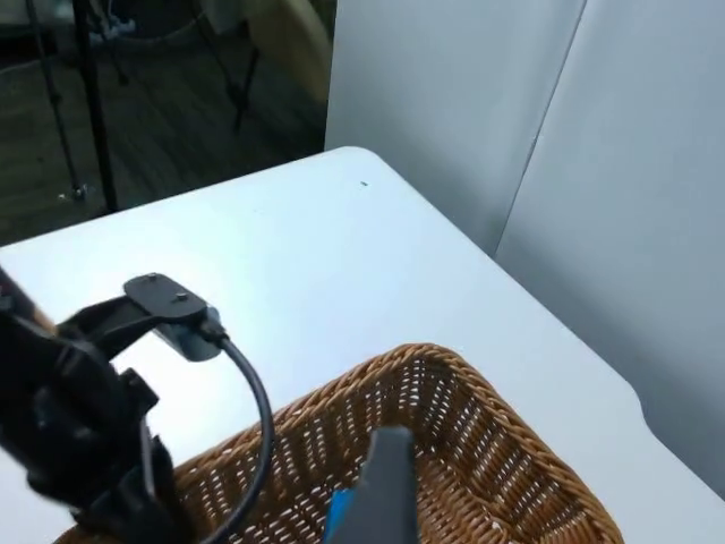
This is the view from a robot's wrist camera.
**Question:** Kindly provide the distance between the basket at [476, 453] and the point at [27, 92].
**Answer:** approx. 218.0 centimeters

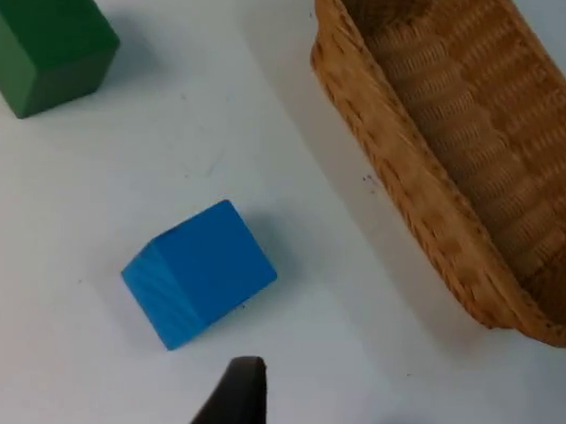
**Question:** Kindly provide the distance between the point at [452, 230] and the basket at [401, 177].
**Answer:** approx. 5.2 centimeters

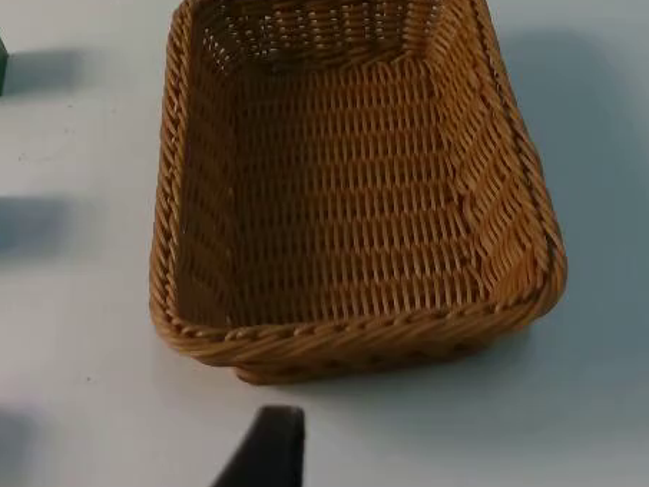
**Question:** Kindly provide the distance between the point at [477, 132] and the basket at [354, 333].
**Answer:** approx. 16.6 centimeters

